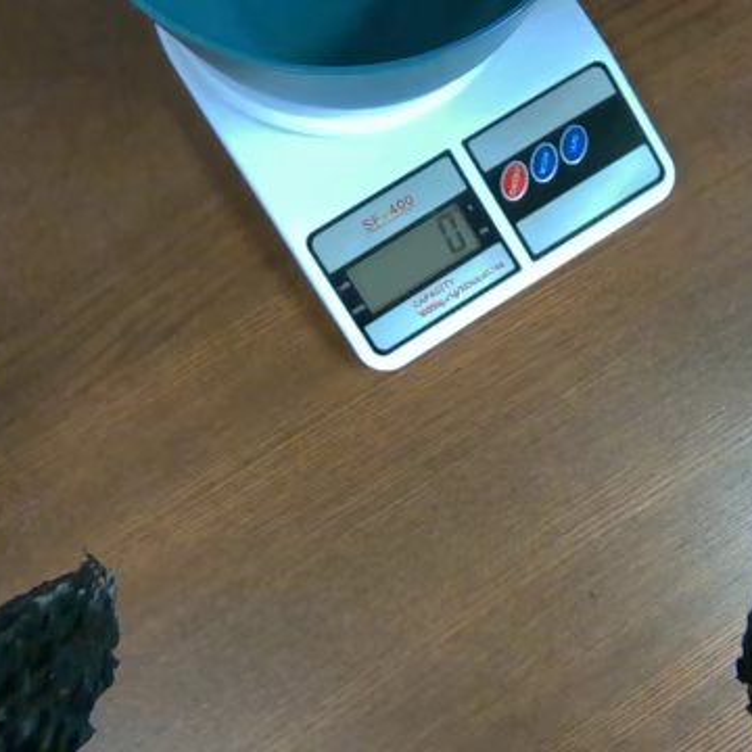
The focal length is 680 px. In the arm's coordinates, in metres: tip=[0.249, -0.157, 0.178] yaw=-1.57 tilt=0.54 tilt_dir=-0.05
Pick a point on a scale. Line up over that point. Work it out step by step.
Scale: at (437, 195)
Where the gripper would land: (422, 497)
Gap right in the image ~ 0.004 m
Gap up in the image ~ 0.121 m
Image right, in the arm's axes = (cos(yaw), sin(yaw)) = (cos(-1.57), sin(-1.57)) = (0.001, -1.000)
Image up, in the arm's axes = (-sin(yaw), cos(yaw)) = (1.000, 0.001)
Move = gap right * image right + gap up * image up = 0.004 * (0.001, -1.000) + 0.121 * (1.000, 0.001) = (0.121, -0.004) m
New position = tip + move = (0.249, -0.157) + (0.121, -0.004) = (0.370, -0.161) m
Length of the move = sqrt(0.121**2 + (-0.004)**2) = 0.121 m
Lined up already (within 0.02 m)? 0.121 >= 0.02, so no
